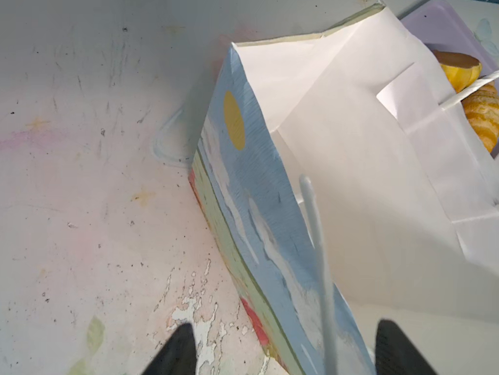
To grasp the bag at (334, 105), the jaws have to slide right.
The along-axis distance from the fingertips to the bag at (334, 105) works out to 7 in.
